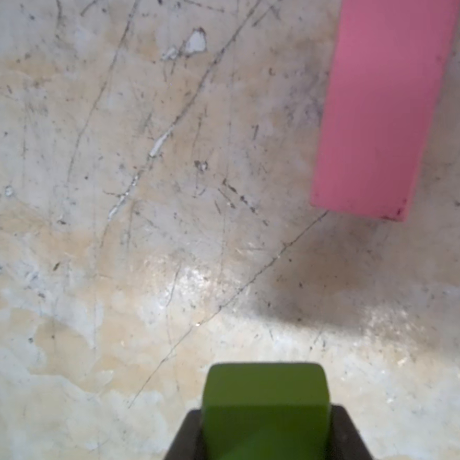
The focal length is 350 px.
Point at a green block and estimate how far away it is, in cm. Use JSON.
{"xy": [264, 409], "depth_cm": 8.4}
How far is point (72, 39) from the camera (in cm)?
11.8
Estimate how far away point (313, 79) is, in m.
0.110
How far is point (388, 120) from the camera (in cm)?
9.7
